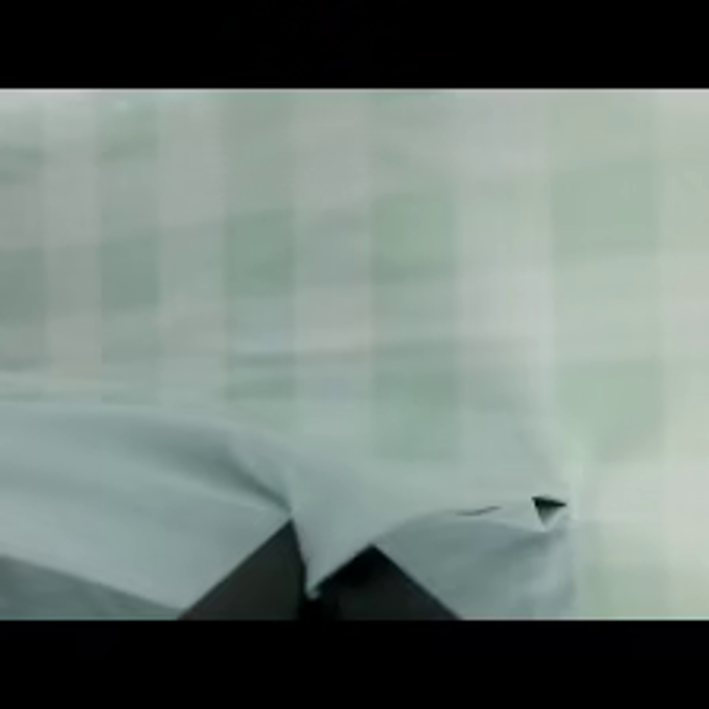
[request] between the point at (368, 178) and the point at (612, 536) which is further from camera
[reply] the point at (368, 178)
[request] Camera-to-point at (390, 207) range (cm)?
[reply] 32.9 centimetres
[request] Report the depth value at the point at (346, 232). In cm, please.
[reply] 33.8 centimetres
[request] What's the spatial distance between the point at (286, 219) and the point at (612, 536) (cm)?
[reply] 20.3 centimetres
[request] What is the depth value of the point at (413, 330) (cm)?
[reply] 32.2 centimetres
